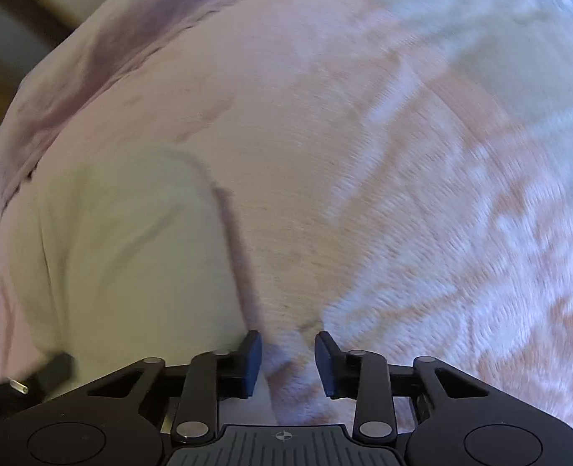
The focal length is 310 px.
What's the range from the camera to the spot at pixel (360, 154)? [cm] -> 22.5 centimeters
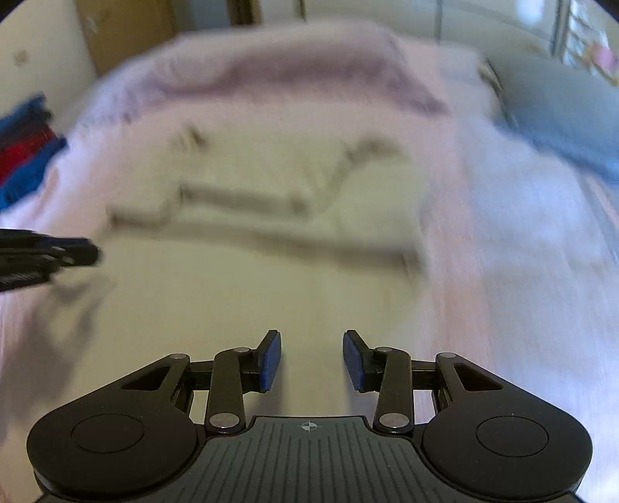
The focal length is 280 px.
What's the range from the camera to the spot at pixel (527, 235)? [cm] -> 20.1 centimeters
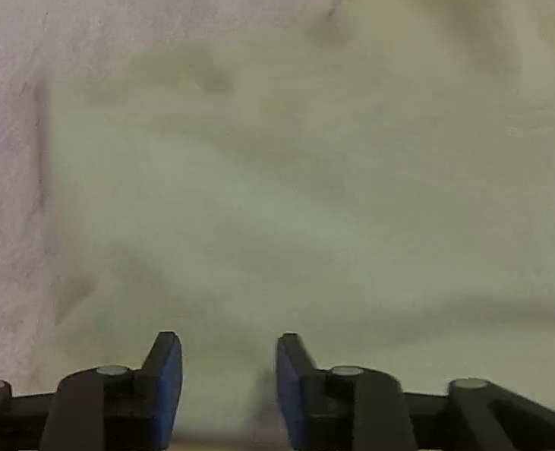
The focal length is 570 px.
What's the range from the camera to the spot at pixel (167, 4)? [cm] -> 23.1 centimeters
